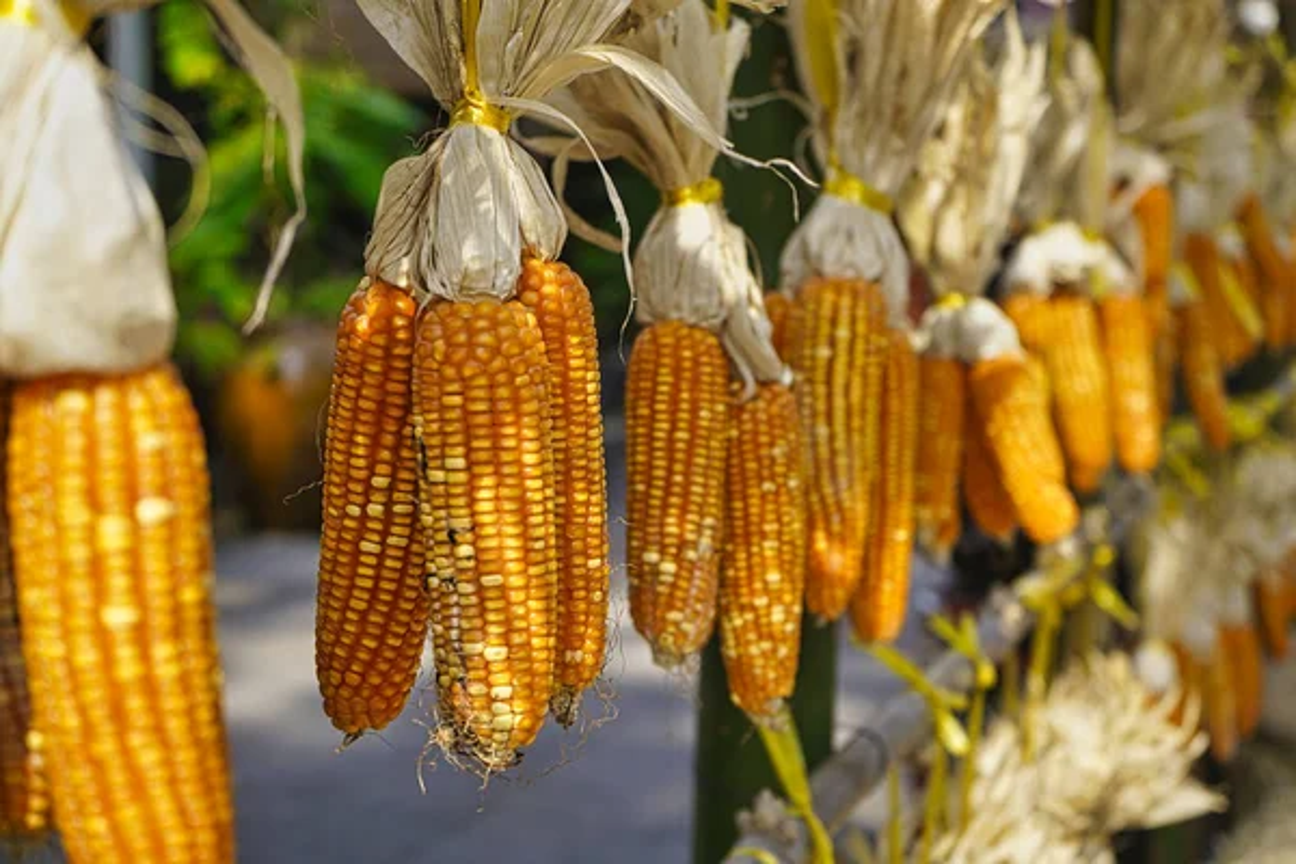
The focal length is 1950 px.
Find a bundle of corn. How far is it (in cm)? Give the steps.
Location: (964, 268)
Opposite edges: (938, 558), (1011, 14)
Span in pixels = √((1011 − 938)² + (558 − 14)²) = 549 px
Actual span ≈ 31.0 cm
Distance = focal length × actual span ÷ span in pixels = 1950 × 31.0 ÷ 549 = 110.1 cm
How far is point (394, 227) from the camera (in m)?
0.714
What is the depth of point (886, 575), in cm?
98.2
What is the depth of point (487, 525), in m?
0.688
